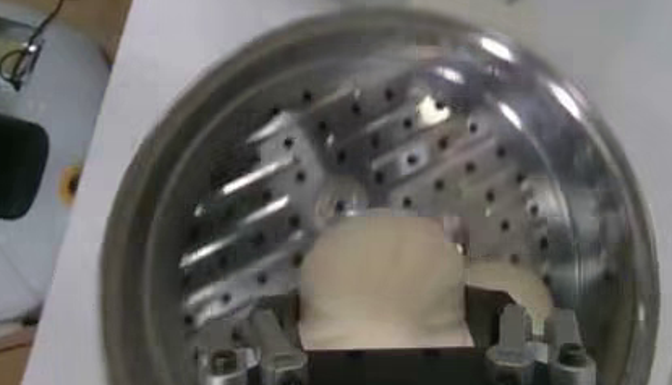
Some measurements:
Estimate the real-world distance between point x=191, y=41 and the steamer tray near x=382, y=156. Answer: around 247 mm
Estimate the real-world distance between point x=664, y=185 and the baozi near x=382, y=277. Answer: around 441 mm
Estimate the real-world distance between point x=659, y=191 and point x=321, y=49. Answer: around 413 mm
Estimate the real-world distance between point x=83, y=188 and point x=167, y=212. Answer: around 195 mm
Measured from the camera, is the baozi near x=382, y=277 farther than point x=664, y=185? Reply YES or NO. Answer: NO
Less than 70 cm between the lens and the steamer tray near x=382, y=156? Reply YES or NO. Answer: YES
